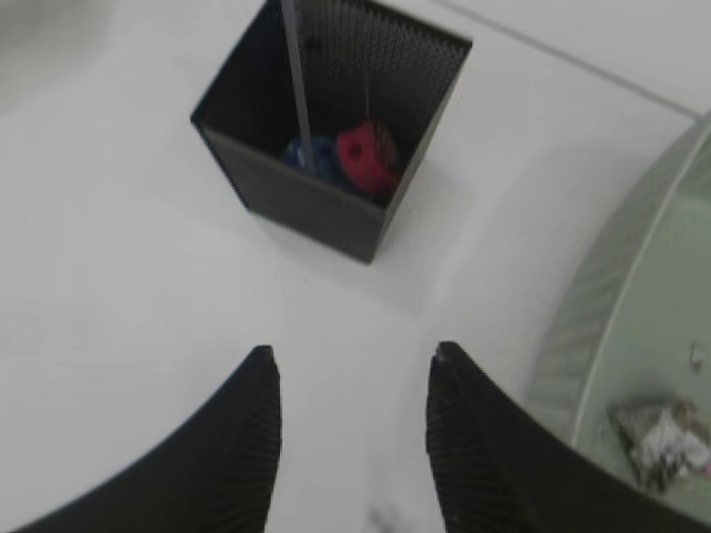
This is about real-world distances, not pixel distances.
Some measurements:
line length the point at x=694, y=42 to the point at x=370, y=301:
22 centimeters
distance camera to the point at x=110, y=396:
25 centimeters
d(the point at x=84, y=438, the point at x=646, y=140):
31 centimeters
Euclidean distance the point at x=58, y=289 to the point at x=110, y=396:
6 centimeters
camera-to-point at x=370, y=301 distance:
26 centimeters
